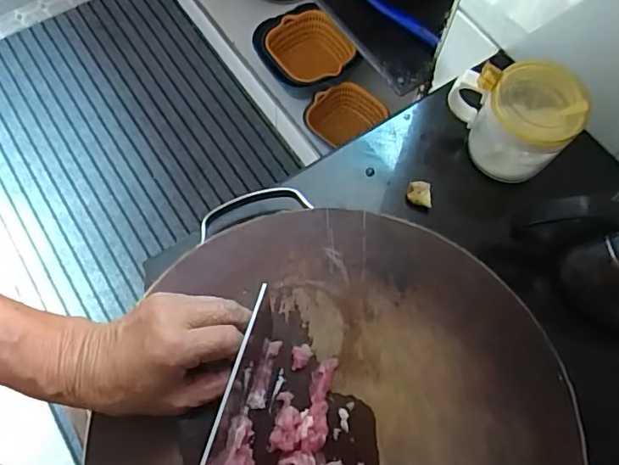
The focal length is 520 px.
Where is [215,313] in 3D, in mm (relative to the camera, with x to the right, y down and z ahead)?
(-65, 56, 358)

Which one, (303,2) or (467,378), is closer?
(467,378)

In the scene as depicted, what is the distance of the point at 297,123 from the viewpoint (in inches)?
54.15

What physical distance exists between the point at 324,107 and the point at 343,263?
95.0cm

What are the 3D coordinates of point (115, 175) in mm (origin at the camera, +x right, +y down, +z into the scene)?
(-532, -157, 1419)

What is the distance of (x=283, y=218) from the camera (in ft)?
1.474

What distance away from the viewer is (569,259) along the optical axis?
46.1 centimetres

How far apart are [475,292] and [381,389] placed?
114 mm

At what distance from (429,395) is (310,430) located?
96 mm

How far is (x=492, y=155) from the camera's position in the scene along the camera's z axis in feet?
1.679

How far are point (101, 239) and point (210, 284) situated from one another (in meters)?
1.015

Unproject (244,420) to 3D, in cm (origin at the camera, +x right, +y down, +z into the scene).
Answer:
(-4.3, 12.5, 34.4)

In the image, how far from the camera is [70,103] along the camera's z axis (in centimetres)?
149.8

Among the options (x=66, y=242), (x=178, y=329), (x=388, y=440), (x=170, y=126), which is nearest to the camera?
(x=178, y=329)

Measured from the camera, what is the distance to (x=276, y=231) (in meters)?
0.447

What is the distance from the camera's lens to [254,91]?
4.747 ft

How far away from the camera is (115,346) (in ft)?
1.132

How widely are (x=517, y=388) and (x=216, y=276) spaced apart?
0.254 metres

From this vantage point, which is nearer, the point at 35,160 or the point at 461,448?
the point at 461,448

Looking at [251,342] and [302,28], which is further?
[302,28]

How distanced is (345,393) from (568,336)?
26.7cm

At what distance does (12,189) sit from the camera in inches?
54.02

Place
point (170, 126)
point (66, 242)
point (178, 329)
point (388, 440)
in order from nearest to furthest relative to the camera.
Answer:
point (178, 329)
point (388, 440)
point (66, 242)
point (170, 126)
